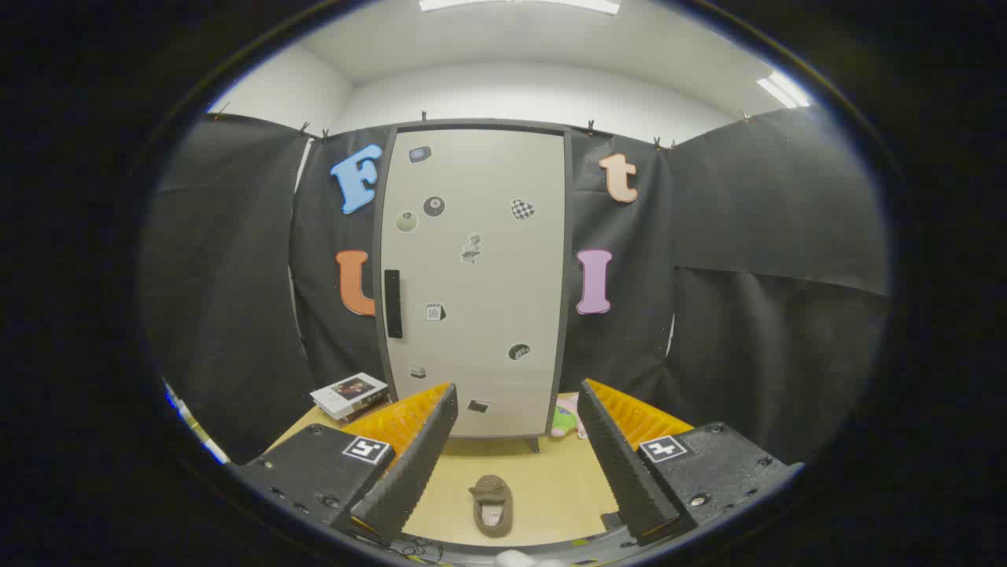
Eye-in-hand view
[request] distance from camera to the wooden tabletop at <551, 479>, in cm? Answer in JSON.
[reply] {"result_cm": 48.2}
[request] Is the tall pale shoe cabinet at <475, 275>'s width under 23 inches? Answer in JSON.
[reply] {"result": true}
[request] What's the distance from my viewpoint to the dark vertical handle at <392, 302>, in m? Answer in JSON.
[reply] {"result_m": 0.445}
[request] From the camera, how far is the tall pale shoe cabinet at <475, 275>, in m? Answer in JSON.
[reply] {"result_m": 0.469}
